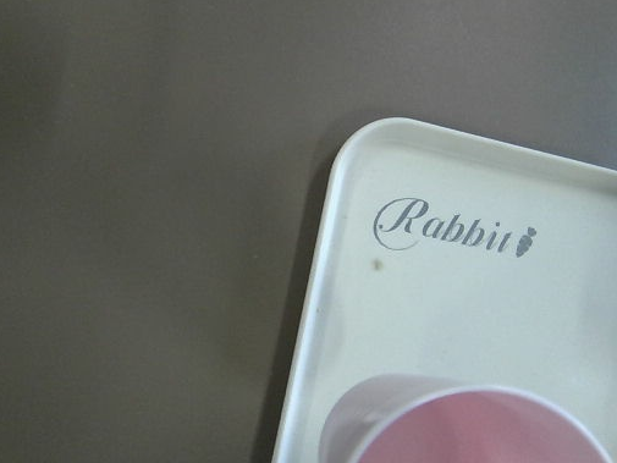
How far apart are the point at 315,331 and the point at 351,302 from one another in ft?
0.07

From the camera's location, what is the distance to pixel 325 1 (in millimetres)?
280

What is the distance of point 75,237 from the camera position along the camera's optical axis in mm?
252

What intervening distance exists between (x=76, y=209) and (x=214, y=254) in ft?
0.21

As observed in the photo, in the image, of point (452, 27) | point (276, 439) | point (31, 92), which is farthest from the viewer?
point (452, 27)

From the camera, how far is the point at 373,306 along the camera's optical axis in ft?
0.92

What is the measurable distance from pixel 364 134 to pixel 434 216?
0.06 metres

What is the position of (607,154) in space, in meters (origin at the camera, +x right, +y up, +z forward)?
(0.163, 0.042, 0.314)

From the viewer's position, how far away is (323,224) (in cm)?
27.3

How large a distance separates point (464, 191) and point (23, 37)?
0.22 meters

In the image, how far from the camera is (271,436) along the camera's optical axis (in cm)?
27.1

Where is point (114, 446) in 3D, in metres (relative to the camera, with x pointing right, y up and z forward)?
(-0.087, -0.096, 0.255)

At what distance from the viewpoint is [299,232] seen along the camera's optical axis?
0.28 m

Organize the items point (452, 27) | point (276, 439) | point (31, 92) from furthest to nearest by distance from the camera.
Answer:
point (452, 27), point (276, 439), point (31, 92)

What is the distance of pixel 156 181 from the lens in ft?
0.85

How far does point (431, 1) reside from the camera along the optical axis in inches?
11.52

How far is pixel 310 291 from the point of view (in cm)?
27.2

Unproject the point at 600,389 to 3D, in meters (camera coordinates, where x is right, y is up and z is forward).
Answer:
(0.154, -0.083, 0.308)

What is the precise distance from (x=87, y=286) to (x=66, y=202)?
0.128 feet

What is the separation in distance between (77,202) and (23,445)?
0.357 feet

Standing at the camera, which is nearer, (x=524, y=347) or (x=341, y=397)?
(x=341, y=397)

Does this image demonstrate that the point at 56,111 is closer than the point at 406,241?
Yes
